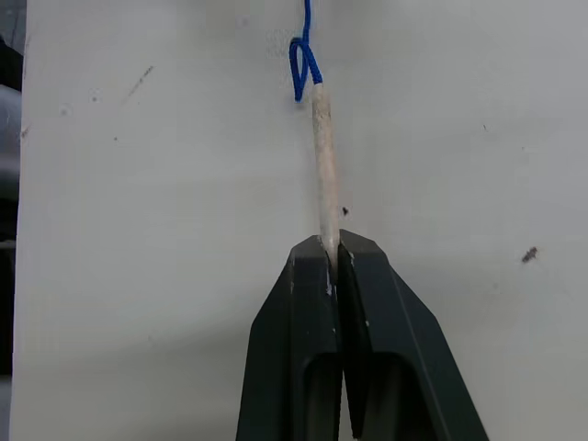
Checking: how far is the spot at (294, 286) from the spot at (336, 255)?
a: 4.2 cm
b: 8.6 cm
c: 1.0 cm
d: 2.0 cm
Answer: d
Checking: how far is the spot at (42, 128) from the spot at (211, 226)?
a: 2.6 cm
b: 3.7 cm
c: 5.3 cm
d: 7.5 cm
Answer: d
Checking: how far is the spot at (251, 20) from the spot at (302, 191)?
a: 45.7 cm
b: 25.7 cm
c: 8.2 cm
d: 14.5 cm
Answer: c
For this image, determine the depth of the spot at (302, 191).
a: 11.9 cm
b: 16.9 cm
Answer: a
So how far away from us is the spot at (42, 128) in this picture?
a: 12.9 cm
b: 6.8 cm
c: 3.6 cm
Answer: a
